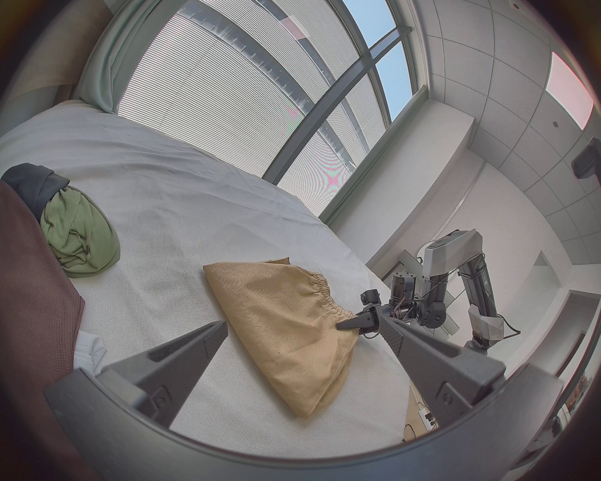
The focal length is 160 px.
the point at column 411, row 203 camera depth:
175.3 cm
estimated depth of the point at column 328, row 374:
17.5 cm
real distance the point at column 195, row 299 to the point at column 281, row 105:
145.9 cm
the point at column 287, row 310 z-depth:
25.1 cm
real distance the point at column 352, row 302 to the point at column 323, row 382:
35.5 cm
depth at the point at column 323, row 382:
16.4 cm
depth excess of the point at column 281, row 105 over the point at column 195, row 299:
87.5 cm
the point at column 287, row 310 to the point at column 411, row 203 dist:
213.9 cm
